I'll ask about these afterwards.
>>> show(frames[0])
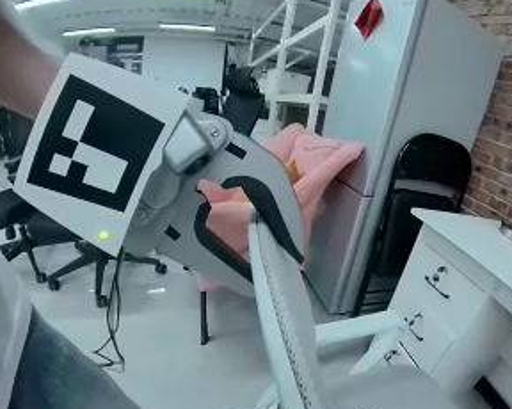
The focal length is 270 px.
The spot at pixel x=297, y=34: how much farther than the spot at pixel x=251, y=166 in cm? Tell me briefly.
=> My estimate is 161.1 cm.
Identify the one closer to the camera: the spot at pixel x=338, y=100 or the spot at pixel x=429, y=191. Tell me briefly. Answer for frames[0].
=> That would be the spot at pixel x=429, y=191.
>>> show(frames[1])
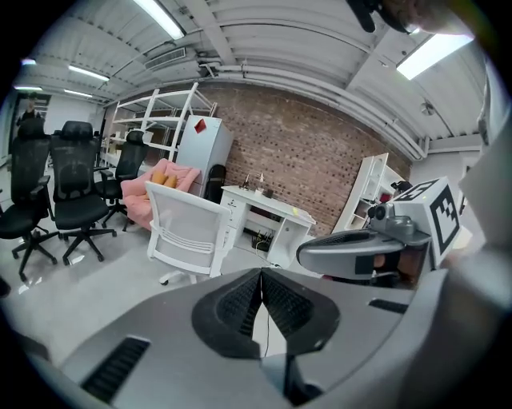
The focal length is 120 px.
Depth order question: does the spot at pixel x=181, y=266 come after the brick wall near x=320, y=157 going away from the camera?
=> no
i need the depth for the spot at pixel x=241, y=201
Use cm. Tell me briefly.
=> Depth: 145.4 cm.
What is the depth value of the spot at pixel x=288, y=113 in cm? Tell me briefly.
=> The camera is 160.8 cm from the spot at pixel x=288, y=113.
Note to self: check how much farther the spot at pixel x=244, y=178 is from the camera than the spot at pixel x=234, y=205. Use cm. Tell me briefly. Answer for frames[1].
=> 46.9 cm farther.
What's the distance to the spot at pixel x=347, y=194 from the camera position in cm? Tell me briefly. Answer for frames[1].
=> 167.5 cm from the camera.
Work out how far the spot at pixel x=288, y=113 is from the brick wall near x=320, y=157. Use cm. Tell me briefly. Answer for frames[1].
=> Straight line: 86.8 cm.
